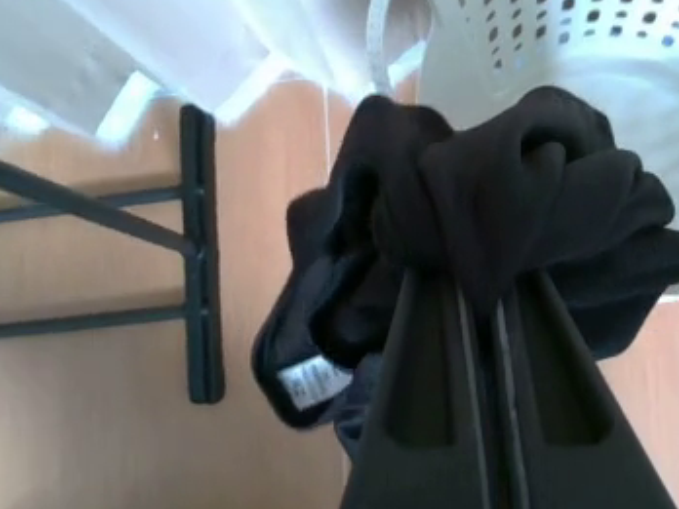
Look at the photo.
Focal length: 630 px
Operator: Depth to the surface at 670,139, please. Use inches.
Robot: 27.4 inches
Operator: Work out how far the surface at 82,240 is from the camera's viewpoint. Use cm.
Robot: 94.1 centimeters
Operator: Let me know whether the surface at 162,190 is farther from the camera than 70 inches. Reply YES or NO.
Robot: NO
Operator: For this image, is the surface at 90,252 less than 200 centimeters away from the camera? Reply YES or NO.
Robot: YES
